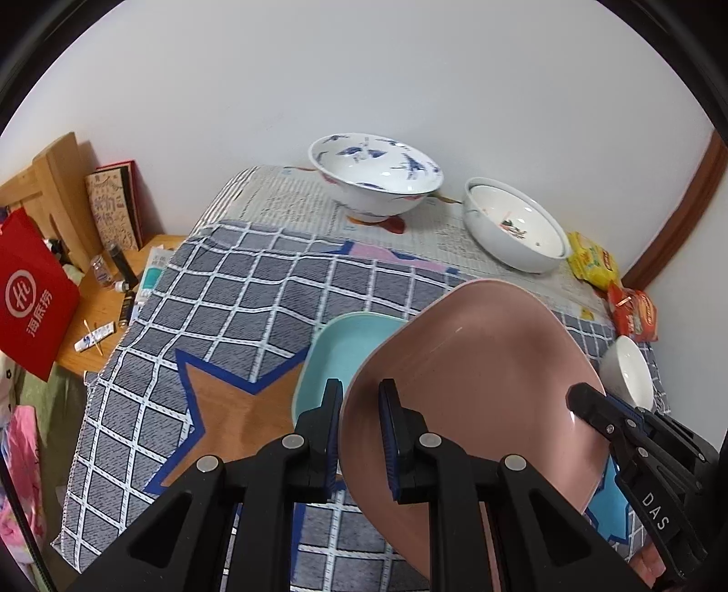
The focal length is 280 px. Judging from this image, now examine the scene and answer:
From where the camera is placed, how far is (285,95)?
327 millimetres

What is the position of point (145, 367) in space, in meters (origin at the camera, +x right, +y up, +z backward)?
(-0.180, -0.042, -0.182)

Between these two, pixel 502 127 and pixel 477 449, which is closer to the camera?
pixel 477 449

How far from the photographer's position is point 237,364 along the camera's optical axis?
0.204 metres

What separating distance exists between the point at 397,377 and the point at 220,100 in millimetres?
500

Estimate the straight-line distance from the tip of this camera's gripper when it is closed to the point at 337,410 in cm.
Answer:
3.6

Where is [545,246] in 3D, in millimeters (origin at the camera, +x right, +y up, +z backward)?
(310, 118, -382)

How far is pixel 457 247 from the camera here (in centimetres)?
37.7

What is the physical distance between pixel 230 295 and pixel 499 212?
44.2 cm

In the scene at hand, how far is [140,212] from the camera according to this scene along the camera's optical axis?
0.474 m

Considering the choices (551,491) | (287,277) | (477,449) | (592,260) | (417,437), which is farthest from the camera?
(592,260)

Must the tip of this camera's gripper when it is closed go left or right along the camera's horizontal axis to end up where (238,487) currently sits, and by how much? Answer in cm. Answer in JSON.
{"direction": "left", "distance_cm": 3.3}

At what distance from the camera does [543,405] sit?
0.135 meters

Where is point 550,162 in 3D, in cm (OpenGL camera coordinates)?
(34.7, 28.2, -36.5)

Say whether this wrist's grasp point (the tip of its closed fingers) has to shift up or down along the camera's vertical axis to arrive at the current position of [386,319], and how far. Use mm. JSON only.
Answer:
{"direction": "up", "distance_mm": 33}

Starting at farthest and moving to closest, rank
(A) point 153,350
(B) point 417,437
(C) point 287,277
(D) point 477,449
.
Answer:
1. (C) point 287,277
2. (A) point 153,350
3. (D) point 477,449
4. (B) point 417,437

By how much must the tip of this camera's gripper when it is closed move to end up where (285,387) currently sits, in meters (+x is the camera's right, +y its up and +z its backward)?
(-0.058, -0.021, -0.082)

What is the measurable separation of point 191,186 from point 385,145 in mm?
389

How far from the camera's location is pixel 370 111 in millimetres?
349

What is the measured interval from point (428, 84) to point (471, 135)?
0.111 metres

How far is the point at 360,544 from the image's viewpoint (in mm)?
159

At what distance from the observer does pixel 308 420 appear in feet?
0.294

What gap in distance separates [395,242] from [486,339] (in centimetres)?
23.6

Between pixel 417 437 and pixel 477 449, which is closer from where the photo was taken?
pixel 417 437

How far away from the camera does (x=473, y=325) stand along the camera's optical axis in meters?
0.146

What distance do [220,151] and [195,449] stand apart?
0.479 metres

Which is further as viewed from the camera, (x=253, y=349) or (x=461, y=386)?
(x=253, y=349)
